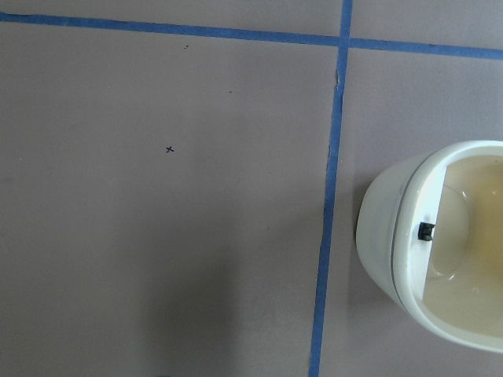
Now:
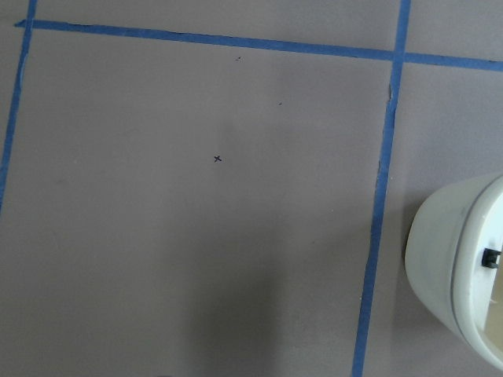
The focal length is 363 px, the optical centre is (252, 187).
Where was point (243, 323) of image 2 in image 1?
[203, 312]
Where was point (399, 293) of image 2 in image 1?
[352, 272]
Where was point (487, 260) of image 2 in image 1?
[422, 233]
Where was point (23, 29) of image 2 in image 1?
out of view
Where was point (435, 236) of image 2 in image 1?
[379, 214]
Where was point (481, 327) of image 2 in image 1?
[419, 297]
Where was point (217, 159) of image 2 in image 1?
[169, 149]
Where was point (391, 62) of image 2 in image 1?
[336, 48]
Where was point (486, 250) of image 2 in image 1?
[421, 224]
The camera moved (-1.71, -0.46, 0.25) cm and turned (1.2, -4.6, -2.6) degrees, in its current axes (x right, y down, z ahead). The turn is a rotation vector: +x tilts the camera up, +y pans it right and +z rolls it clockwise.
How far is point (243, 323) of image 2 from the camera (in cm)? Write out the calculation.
Same point in image 1: (203, 312)
Lens distortion: small
With the camera's turn undone = (203, 312) rotated by (-1.2, 4.6, 2.6) degrees = (226, 318)
Parallax in x = 226 - 243 = -17 px
Pixels from centre = 226 - 252 = -26 px
Depth = (focal length * move right - pixels from centre * move ahead) / parallax = (363 * (-1.71) - (-26) * 0.25) / (-17) = (-620.73 - (-6.5)) / (-17) = -614.23 / (-17) = 36.1 cm
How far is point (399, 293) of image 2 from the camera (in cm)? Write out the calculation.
Same point in image 1: (352, 272)
Lens distortion: small
With the camera's turn undone = (352, 272) rotated by (-1.2, 4.6, 2.6) degrees = (380, 288)
Parallax in x = 380 - 399 = -19 px
Pixels from centre = 380 - 252 = 128 px
Depth = (focal length * move right - pixels from centre * move ahead) / parallax = (363 * (-1.71) - 128 * 0.25) / (-19) = (-620.73 - 32) / (-19) = -652.73 / (-19) = 34.4 cm
